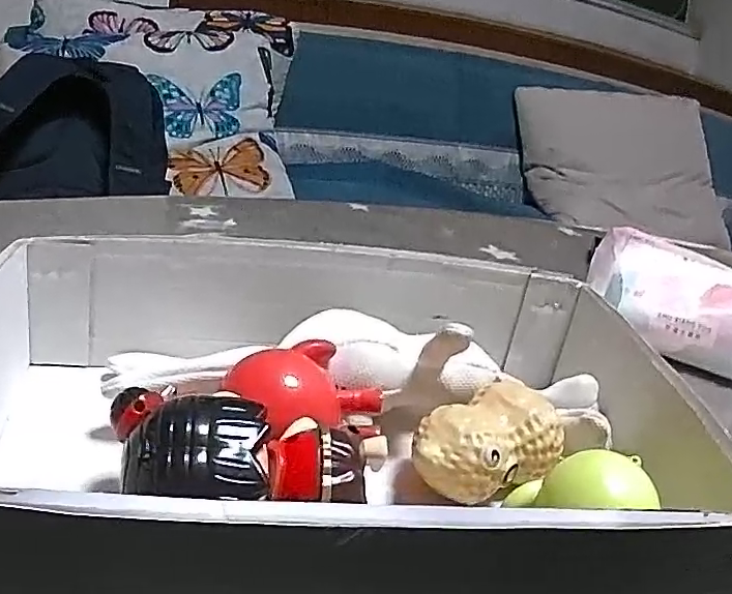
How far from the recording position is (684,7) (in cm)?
292.3

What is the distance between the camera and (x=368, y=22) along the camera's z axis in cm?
228.2

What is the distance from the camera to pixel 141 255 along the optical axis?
13.59 inches

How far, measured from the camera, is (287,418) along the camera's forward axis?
276mm

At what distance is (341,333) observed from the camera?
329 millimetres

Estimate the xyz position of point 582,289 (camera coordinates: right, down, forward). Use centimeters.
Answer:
(11.0, -0.8, 38.4)

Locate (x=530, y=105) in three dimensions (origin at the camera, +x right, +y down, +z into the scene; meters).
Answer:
(0.460, -0.537, 2.041)

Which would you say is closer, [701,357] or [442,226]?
[701,357]

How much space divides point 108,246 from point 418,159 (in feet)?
5.695

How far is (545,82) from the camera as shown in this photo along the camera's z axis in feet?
6.951

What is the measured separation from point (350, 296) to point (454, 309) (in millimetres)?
52

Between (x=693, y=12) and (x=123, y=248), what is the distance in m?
3.198

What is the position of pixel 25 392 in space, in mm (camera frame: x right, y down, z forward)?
(-158, 41, 332)

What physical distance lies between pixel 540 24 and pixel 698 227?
101.0cm

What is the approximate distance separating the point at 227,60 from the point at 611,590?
161.3 cm

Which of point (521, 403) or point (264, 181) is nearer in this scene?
point (521, 403)

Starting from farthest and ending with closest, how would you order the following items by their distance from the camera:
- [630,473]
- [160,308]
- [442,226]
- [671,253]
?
[442,226]
[671,253]
[160,308]
[630,473]

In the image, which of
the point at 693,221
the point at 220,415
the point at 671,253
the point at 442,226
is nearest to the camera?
the point at 220,415

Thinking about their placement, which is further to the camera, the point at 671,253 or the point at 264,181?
the point at 264,181

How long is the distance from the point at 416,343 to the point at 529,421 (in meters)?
0.066

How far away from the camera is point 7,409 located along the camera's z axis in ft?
1.026

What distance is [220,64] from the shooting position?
1651 millimetres

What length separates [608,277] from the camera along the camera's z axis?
490 millimetres
